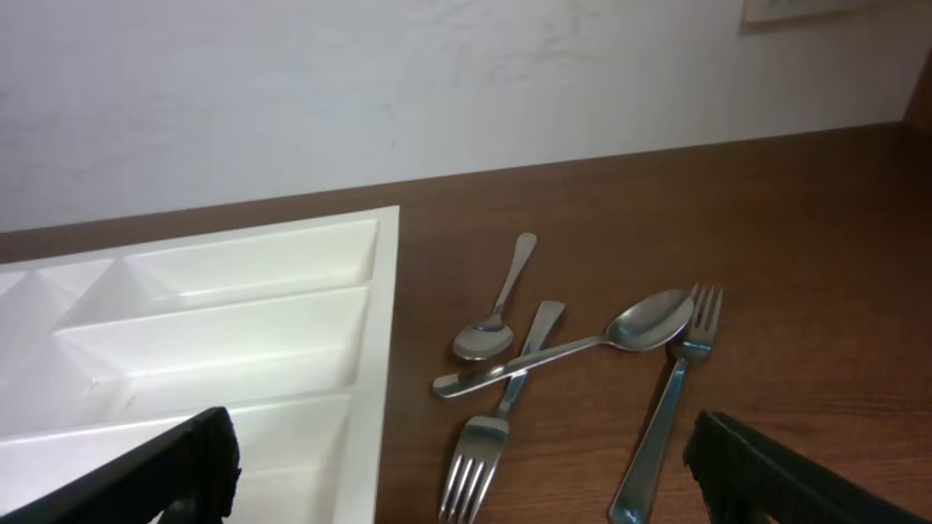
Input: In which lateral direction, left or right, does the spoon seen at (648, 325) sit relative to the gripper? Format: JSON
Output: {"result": "right"}
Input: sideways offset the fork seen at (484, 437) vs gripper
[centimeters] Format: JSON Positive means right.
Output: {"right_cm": 1.2}
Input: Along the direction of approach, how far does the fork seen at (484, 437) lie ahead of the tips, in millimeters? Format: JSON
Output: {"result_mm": 134}
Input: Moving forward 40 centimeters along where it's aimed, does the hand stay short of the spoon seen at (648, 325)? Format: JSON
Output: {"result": false}
